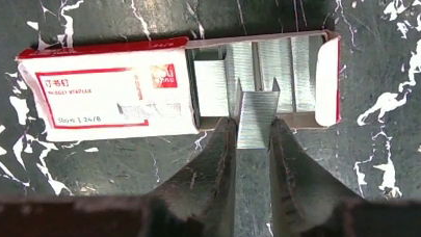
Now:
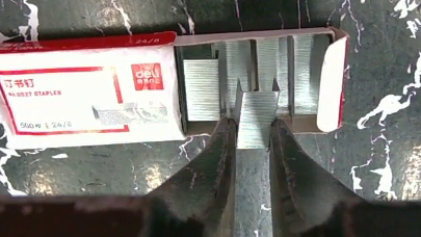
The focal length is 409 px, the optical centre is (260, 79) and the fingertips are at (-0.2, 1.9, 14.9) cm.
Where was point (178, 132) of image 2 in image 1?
[192, 126]
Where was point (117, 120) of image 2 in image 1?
[139, 115]
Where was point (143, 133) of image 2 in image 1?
[161, 127]
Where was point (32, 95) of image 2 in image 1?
[67, 93]
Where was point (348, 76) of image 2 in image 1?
[345, 75]
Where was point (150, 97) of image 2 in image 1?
[166, 94]
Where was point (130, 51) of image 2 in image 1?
[148, 54]
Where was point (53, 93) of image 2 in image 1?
[84, 91]
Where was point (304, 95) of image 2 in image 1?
[304, 93]
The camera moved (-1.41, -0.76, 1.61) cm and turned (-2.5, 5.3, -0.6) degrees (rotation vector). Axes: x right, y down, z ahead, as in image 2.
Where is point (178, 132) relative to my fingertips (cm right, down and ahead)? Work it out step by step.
In image 1: (192, 126)
Lens distortion: small
With the camera's turn undone = (192, 126) rotated by (2.5, -5.3, 0.6) degrees = (152, 108)
Parallax in x = 152 - 178 = -26 px
Pixels from centre = 152 - 260 = -108 px
Depth = (focal length * move right - pixels from centre * move ahead) / parallax = (409 * (-1.41) - (-108) * 1.61) / (-26) = (-576.69 - (-173.88)) / (-26) = -402.81 / (-26) = 15.5 cm
Right of the camera = (x - centre x) * depth / focal length = (178 - 260) * 15.5 / 409 = -3.1 cm
Down from the camera = (y - centre y) * depth / focal length = (132 - 79) * 15.5 / 409 = 2.0 cm
From the fingertips = (right, down, depth) - fingertips = (-3.1, 2.0, 15.5) - (-0.2, 1.9, 14.9) = (-2.9, 0.1, 0.6) cm
Between the fingers? maybe
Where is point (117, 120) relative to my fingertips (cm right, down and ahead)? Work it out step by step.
In image 1: (139, 115)
Lens distortion: small
With the camera's turn undone = (139, 115) rotated by (2.5, -5.3, 0.6) degrees = (97, 96)
Parallax in y = 96 - 120 = -24 px
Pixels from centre = 96 - 79 = 17 px
Depth = (focal length * move down - pixels from centre * move ahead) / parallax = (409 * (-0.76) - 17 * 1.61) / (-24) = (-310.84 - 27.37) / (-24) = -338.21 / (-24) = 14.1 cm
Right of the camera = (x - centre x) * depth / focal length = (117 - 260) * 14.1 / 409 = -4.9 cm
Down from the camera = (y - centre y) * depth / focal length = (120 - 79) * 14.1 / 409 = 1.4 cm
From the fingertips = (right, down, depth) - fingertips = (-4.9, 1.4, 14.1) - (-0.2, 1.9, 14.9) = (-4.7, -0.5, -0.8) cm
Between the fingers? maybe
